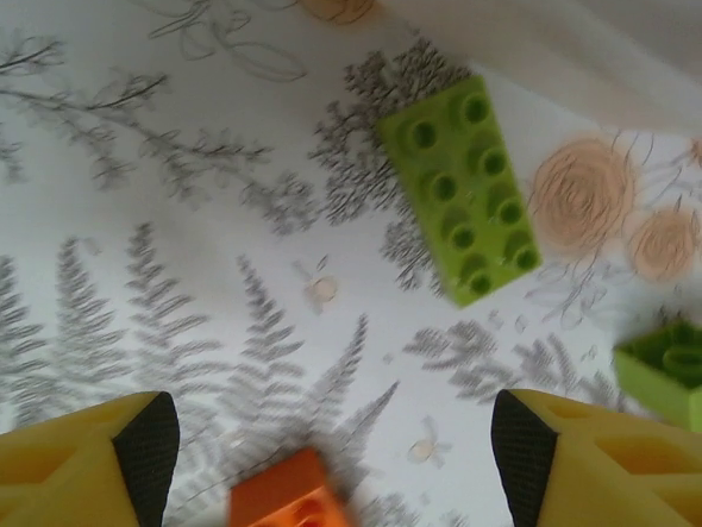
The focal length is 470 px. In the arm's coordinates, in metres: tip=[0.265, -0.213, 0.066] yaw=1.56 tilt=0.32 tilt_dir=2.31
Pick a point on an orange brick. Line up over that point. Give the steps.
Orange brick: at (287, 497)
Where the gripper would land: (292, 314)
Gap right in the image: about -0.005 m
Gap up in the image: about -0.053 m
Image right, in the arm's axes = (cos(yaw), sin(yaw)) = (cos(1.56), sin(1.56)) = (0.011, 1.000)
Image up, in the arm's axes = (-sin(yaw), cos(yaw)) = (-1.000, 0.011)
Move = gap right * image right + gap up * image up = -0.005 * (0.011, 1.000) + (-0.053) * (-1.000, 0.011) = (0.053, -0.006) m
Target = tip + move = (0.265, -0.213) + (0.053, -0.006) = (0.318, -0.219) m
Length of the move = sqrt(0.053^2 + (-0.006)^2) = 0.053 m
Lined up before moving (within 0.02 m)? 0.053 >= 0.02, so no
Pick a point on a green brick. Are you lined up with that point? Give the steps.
Green brick: at (458, 188)
Where the gripper would land: (292, 314)
Gap right in the image: about 0.048 m
Gap up in the image: about 0.039 m
Image right, in the arm's axes = (cos(yaw), sin(yaw)) = (cos(1.56), sin(1.56)) = (0.011, 1.000)
Image up, in the arm's axes = (-sin(yaw), cos(yaw)) = (-1.000, 0.011)
Move = gap right * image right + gap up * image up = 0.048 * (0.011, 1.000) + 0.039 * (-1.000, 0.011) = (-0.038, 0.048) m
Target = tip + move = (0.265, -0.213) + (-0.038, 0.048) = (0.227, -0.165) m
Length of the move = sqrt((-0.038)^2 + 0.048^2) = 0.061 m
Lined up (within 0.02 m)? 0.061 >= 0.02, so no
